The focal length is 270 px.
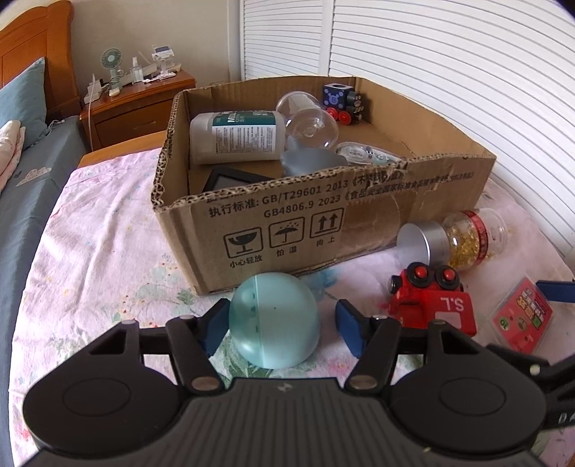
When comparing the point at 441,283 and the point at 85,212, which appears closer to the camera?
the point at 441,283

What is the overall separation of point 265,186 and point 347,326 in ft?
0.249

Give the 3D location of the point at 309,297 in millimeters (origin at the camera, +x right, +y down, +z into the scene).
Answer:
(14, 30, 138)

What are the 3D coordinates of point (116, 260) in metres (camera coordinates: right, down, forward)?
(-0.138, 0.015, 0.189)

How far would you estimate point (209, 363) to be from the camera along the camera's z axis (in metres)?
0.070

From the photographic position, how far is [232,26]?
1049 mm

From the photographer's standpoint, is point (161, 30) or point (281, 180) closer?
point (281, 180)

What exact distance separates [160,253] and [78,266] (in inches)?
3.27

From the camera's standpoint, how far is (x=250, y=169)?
23.5 centimetres

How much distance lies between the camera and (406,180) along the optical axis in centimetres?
14.8

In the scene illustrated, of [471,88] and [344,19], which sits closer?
[471,88]

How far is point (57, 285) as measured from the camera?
16.7 cm

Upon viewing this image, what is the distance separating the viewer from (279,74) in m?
0.949

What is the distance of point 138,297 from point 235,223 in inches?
3.84

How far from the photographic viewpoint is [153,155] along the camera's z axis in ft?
0.986

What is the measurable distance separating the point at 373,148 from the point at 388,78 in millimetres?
418

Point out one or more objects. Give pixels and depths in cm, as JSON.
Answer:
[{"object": "cardboard box", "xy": [288, 223], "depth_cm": 14.3}, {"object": "bed", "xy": [90, 259], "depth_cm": 18.7}, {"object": "teal egg", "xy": [275, 320], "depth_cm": 12.7}]

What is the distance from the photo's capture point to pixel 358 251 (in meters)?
0.185
